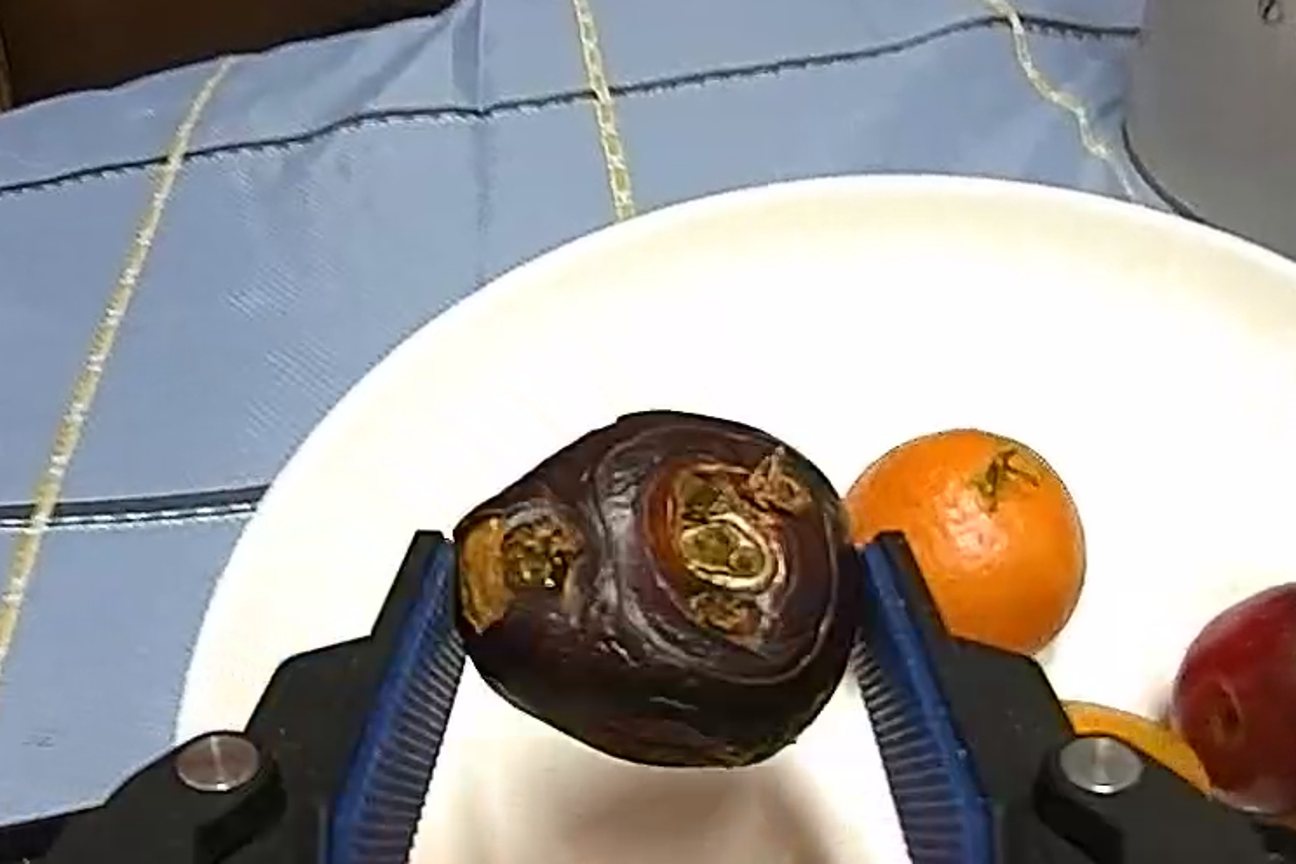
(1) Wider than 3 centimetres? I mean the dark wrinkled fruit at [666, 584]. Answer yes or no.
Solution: yes
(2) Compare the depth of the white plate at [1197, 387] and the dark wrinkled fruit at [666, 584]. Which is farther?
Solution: the white plate
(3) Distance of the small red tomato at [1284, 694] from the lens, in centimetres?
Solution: 13.4 centimetres
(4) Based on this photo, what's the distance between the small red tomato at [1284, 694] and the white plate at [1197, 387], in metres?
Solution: 0.103 metres
